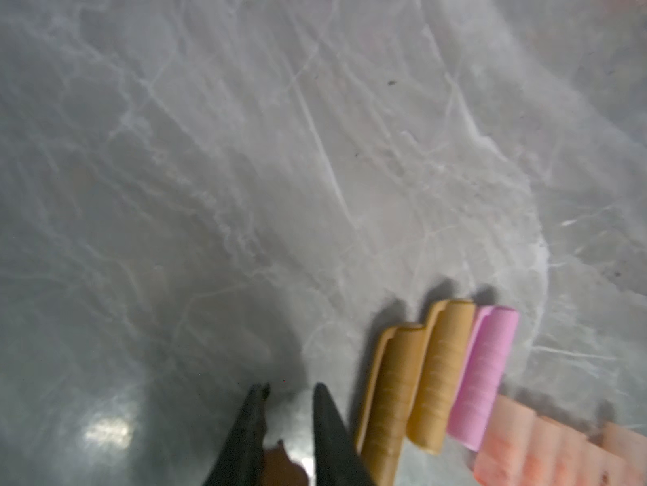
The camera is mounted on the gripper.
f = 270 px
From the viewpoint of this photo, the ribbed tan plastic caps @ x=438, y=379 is 11.2 cm away.
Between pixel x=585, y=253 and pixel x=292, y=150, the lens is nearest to pixel x=292, y=150.
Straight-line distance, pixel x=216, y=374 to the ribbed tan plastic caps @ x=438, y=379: 8.4 cm.
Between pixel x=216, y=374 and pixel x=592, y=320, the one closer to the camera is pixel x=216, y=374.
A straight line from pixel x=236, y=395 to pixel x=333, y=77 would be 11.8 cm long.
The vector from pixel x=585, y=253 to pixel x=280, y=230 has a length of 16.7 cm.
